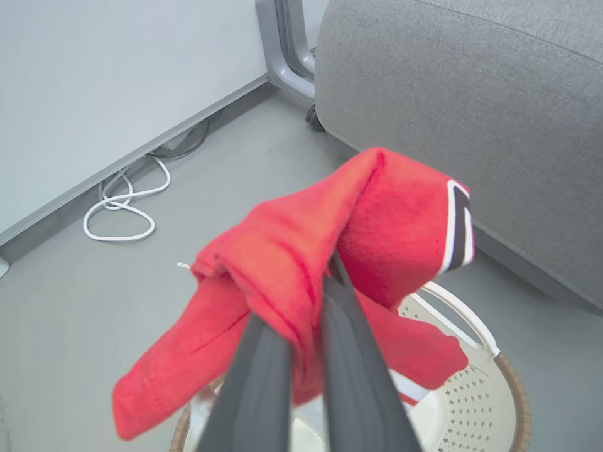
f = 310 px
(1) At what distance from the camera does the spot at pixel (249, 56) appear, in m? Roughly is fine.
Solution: I'd say 0.65 m.
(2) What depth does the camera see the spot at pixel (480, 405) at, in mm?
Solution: Roughly 305 mm from the viewpoint.
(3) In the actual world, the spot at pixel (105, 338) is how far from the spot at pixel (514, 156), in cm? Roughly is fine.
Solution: They're about 60 cm apart.
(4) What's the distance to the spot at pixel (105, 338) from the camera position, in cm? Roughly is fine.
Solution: Around 48 cm.
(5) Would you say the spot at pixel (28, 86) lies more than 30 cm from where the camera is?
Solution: yes
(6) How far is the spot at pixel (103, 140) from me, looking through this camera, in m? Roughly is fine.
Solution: It's 0.55 m away.
